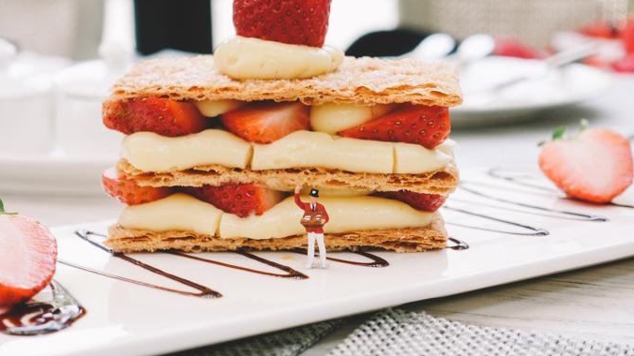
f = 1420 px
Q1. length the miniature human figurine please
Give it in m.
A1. about 0.022 meters

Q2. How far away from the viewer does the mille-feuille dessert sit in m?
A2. about 0.409 meters

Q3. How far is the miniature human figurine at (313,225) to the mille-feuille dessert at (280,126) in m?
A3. about 0.034 meters

